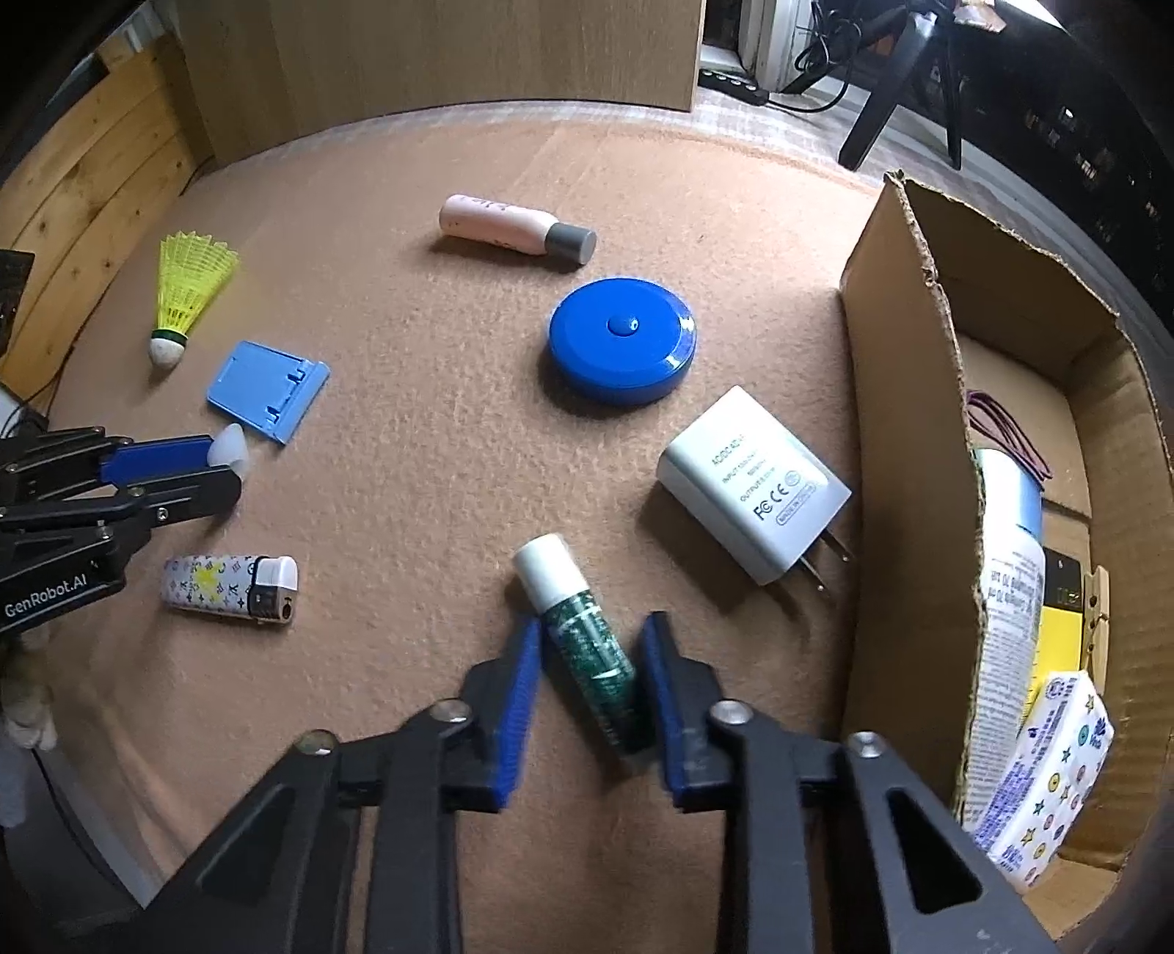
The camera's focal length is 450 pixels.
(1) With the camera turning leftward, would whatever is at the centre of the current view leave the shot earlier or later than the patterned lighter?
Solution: earlier
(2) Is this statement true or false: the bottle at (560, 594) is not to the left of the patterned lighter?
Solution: true
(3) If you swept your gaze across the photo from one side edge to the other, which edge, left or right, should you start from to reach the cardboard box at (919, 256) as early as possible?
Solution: right
